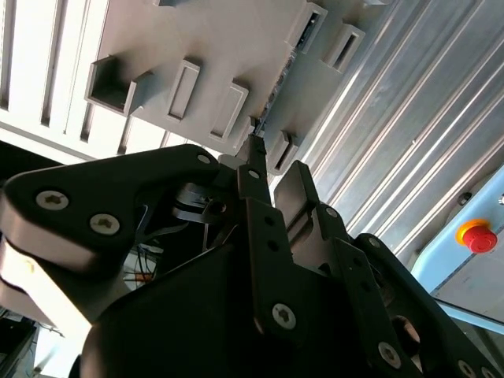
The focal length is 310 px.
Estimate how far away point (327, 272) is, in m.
0.097
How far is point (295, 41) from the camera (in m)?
0.251
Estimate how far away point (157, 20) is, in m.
0.263
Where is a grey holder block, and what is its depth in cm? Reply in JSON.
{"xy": [120, 98], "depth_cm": 28.1}
